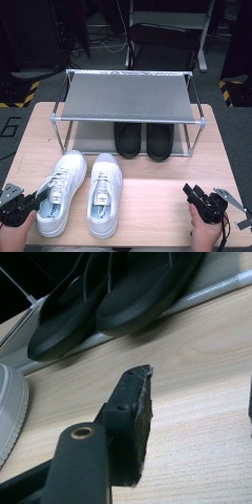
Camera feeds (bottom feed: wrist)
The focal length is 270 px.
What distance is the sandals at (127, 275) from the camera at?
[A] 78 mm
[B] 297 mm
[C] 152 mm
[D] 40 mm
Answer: B
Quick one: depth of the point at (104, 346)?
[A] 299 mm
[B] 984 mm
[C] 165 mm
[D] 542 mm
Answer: A
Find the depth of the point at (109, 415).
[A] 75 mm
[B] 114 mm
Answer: A
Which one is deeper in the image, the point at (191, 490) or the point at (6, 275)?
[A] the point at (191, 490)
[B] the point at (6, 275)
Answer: B
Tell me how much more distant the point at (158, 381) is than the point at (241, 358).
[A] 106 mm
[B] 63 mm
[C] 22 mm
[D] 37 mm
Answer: D
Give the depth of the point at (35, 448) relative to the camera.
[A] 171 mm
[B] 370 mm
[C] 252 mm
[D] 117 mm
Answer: C
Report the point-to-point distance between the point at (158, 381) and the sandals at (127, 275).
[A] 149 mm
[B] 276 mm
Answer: A
